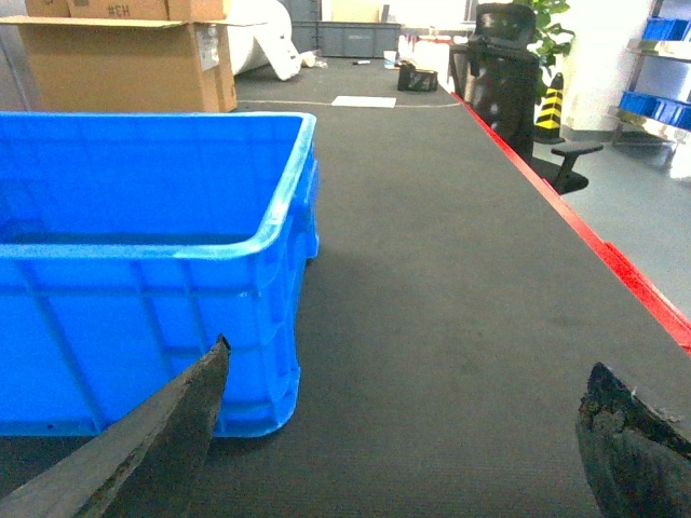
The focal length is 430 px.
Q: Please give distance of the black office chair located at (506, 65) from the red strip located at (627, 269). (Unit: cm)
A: A string stretched from the black office chair located at (506, 65) to the red strip located at (627, 269) would measure 133.1cm.
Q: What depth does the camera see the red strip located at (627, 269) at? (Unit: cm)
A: From where the picture was taken, the red strip located at (627, 269) is about 56.2cm away.
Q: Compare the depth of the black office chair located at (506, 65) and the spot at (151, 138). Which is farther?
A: Of the black office chair located at (506, 65) and the spot at (151, 138), the more remote from the camera is the black office chair located at (506, 65).
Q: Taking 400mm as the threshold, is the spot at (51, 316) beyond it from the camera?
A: No.
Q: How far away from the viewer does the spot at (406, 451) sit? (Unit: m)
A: The range from the camera to the spot at (406, 451) is 0.324m.
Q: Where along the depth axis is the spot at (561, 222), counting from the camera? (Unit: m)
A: From the lens, the spot at (561, 222) is about 0.680m away.
